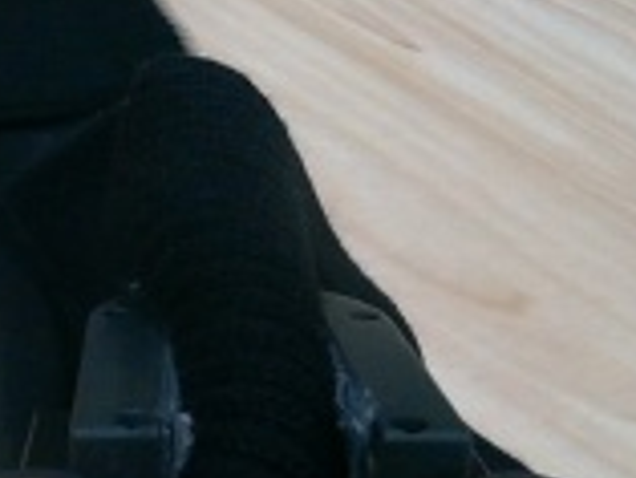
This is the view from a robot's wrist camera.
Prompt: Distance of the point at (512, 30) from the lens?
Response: The camera is 305 mm from the point at (512, 30).

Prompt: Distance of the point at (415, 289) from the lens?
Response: The camera is 231 mm from the point at (415, 289).

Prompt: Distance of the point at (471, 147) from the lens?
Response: The camera is 268 mm from the point at (471, 147).

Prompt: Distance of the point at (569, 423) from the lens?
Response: The camera is 217 mm from the point at (569, 423).

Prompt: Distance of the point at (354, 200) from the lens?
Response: The camera is 246 mm from the point at (354, 200).

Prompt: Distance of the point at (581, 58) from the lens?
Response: The camera is 303 mm from the point at (581, 58).

